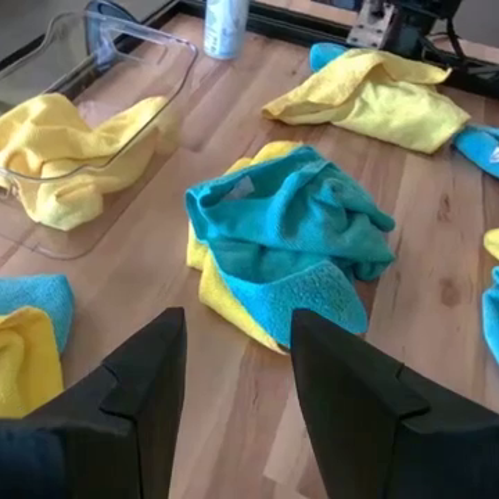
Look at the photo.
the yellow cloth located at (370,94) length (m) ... 0.202
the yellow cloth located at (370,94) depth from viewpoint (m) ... 0.561
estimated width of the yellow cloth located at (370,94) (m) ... 0.106
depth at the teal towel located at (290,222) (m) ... 0.375
